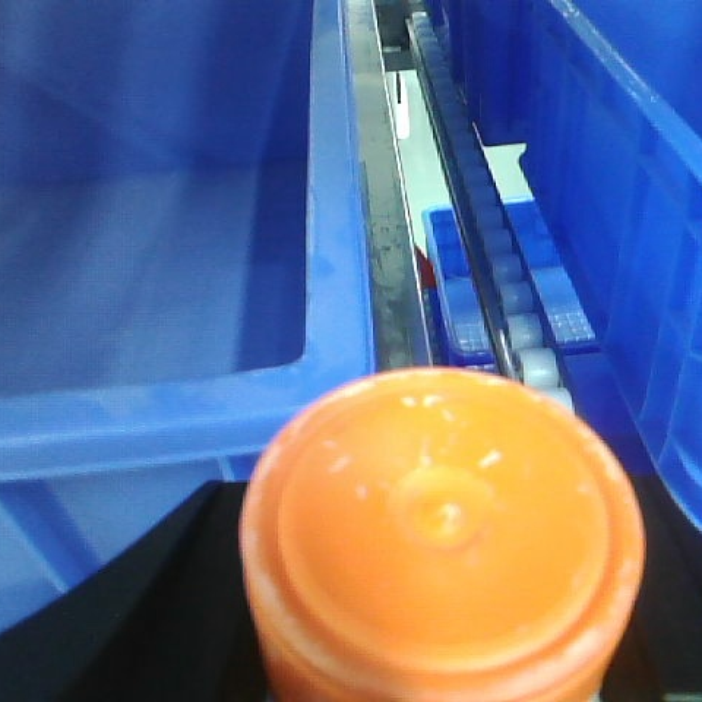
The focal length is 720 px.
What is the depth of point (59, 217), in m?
0.589
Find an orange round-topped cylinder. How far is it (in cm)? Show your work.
Position in the image: (442, 527)
Endpoints: (242, 535), (642, 535)
Size in the image = 642 - 242 = 400 px
Physical size ≈ 4.5 cm
Distance from the camera = focal length × physical size / size in the image = 720 × 4.5 / 400 = 8.1 cm
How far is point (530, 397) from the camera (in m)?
0.094
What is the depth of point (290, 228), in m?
0.557
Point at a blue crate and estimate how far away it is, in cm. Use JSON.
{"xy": [168, 277], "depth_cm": 52.5}
